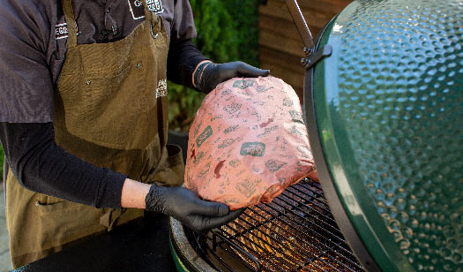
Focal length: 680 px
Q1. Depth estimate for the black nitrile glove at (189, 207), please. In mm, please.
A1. about 1594 mm

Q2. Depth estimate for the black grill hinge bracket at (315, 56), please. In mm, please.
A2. about 1390 mm

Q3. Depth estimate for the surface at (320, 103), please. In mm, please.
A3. about 1318 mm

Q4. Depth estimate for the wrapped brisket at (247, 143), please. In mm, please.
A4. about 1518 mm

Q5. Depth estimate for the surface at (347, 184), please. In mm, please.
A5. about 1263 mm

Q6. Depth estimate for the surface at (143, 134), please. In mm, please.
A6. about 1978 mm

